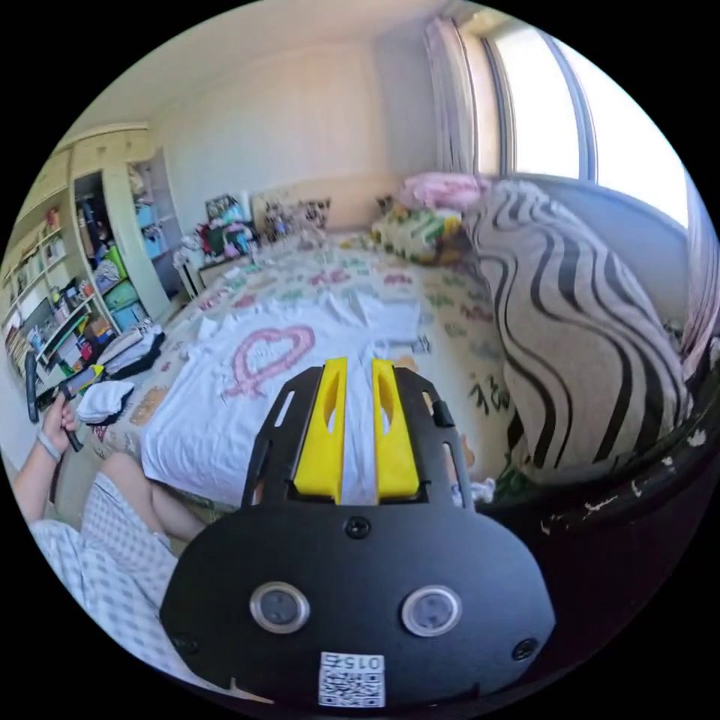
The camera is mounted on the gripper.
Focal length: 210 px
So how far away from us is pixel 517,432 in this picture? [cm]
29.3 cm

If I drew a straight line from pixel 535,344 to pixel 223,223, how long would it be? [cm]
232.5 cm

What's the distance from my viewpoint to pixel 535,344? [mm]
273 mm

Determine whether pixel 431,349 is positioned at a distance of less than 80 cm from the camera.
yes

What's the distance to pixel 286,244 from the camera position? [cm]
142.3 cm

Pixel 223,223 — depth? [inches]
58.1 in

